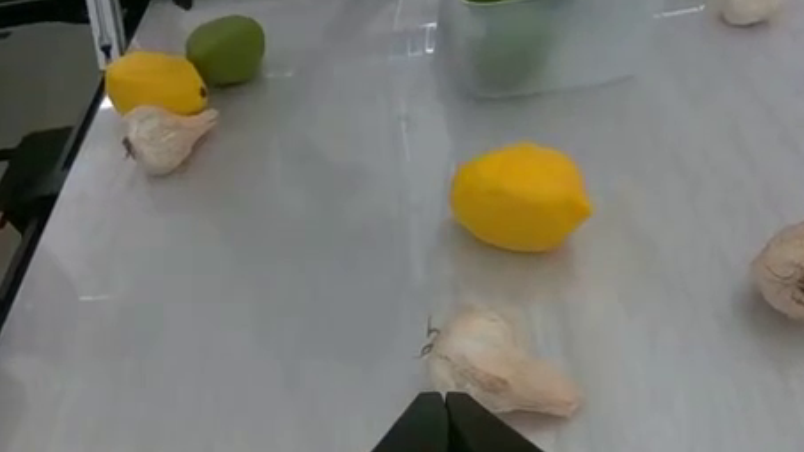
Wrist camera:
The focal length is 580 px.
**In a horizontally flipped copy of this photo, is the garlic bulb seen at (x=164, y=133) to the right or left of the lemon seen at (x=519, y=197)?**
right

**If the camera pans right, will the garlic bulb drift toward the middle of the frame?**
no

